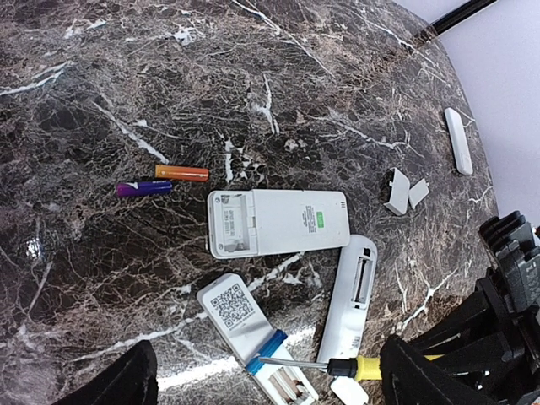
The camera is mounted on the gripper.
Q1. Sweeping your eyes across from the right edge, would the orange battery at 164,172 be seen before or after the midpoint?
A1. After

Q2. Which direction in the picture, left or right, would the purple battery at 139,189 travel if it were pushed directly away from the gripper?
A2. Left

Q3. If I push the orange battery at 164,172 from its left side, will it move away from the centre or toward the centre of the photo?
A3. Toward the centre

